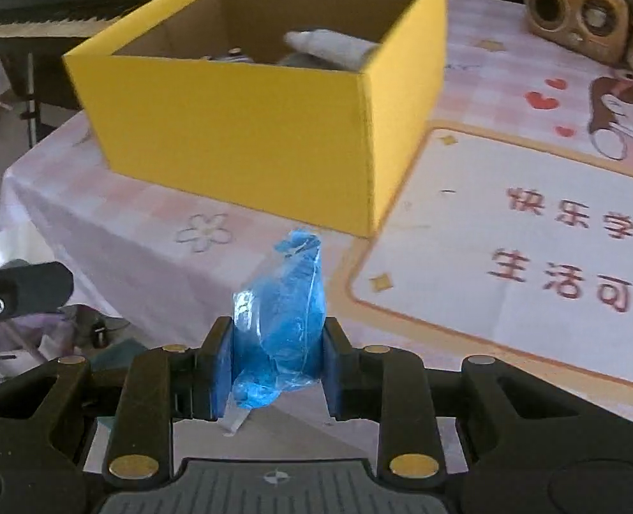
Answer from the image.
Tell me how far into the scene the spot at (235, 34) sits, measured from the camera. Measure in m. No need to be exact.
Around 0.46 meters.

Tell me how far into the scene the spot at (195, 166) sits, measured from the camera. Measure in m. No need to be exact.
Around 0.33 meters.

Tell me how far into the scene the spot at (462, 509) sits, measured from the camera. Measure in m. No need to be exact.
Around 0.05 meters.

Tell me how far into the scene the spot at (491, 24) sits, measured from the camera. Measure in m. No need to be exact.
Around 0.52 meters.

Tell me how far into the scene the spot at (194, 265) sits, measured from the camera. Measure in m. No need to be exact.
Around 0.31 meters.

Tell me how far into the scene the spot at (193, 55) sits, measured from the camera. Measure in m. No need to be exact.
Around 0.43 meters.

